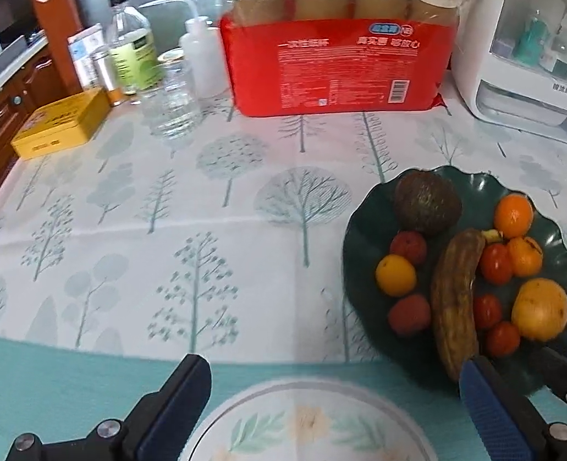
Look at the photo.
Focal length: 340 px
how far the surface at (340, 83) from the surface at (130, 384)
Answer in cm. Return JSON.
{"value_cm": 39.7}

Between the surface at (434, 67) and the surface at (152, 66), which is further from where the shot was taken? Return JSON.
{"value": "surface at (152, 66)"}

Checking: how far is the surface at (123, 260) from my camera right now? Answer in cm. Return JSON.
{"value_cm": 32.4}

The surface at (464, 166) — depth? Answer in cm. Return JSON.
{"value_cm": 36.2}

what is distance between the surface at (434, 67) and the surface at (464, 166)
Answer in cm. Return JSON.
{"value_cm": 13.6}

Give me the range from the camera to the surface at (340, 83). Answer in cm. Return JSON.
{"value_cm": 39.3}

